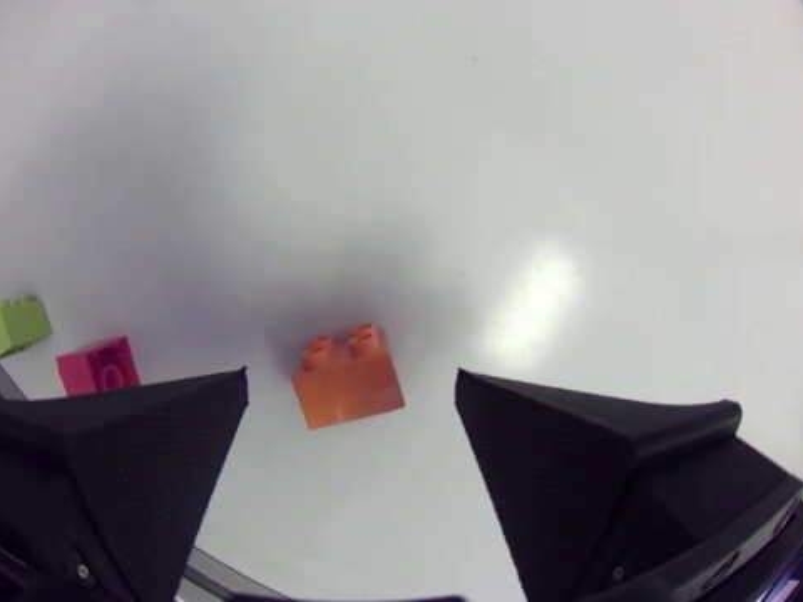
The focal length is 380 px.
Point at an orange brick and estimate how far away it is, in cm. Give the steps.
Location: (347, 385)
Opposite edges: (295, 390), (392, 364)
Size in the image = √((392 - 295)² + (390 - 364)²) = 100 px
Real size ≈ 3.1 cm
Depth = focal length × real size / size in the image = 380 × 3.1 / 100 = 11.8 cm
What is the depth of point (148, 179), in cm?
14.0
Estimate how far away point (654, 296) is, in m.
0.138
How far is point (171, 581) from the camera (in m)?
0.054
